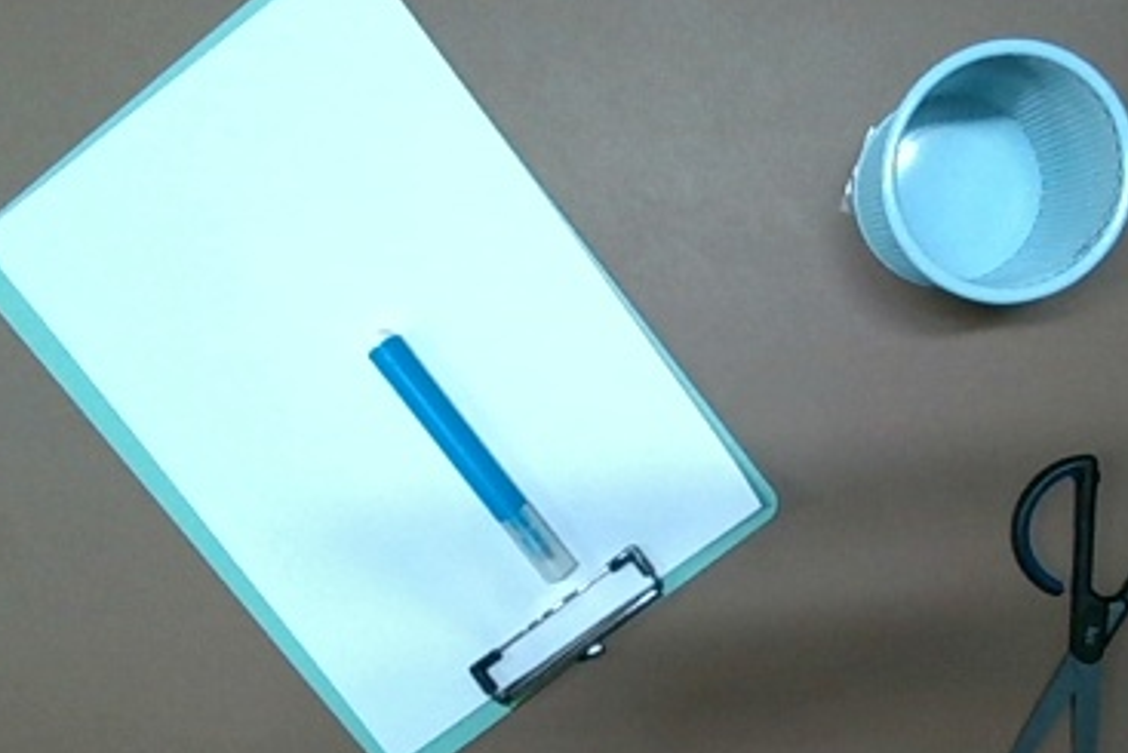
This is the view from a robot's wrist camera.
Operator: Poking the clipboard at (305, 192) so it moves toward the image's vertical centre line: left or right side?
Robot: Left
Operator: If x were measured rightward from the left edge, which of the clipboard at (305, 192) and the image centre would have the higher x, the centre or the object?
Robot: The centre
